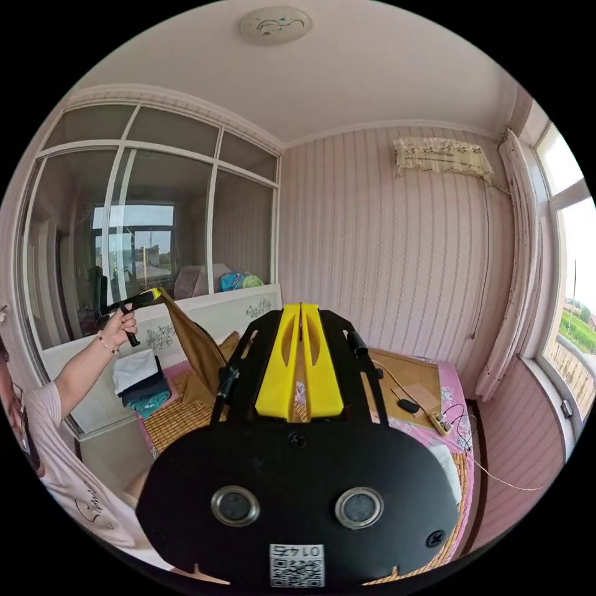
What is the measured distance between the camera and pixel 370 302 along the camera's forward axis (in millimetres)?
1692

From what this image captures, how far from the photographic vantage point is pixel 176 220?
1.314 meters

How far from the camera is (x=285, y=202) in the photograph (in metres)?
2.041

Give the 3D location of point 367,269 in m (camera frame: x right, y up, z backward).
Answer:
(0.698, 0.363, -1.652)

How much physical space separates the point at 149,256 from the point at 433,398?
8.375ft

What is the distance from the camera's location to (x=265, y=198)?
80.97 inches

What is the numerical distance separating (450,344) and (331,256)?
154.1 cm

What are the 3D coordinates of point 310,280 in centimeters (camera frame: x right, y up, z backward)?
(13.8, 28.3, -200.9)

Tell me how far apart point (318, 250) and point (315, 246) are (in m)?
0.065

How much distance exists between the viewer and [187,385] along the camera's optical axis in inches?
41.59

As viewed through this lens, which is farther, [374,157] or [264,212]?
[264,212]

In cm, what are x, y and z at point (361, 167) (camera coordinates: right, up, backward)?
(68.1, 147.9, -146.0)

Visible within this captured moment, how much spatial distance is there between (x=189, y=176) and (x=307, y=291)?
181.7cm

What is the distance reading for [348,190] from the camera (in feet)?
5.262

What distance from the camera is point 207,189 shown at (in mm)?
1450

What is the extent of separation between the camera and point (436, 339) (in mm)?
1379

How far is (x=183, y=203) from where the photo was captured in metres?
1.317

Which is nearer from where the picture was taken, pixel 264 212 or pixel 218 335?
pixel 218 335

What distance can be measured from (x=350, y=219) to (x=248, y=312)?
1448 mm

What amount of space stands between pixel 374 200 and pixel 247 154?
64.34 inches

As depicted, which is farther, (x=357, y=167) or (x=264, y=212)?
(x=264, y=212)
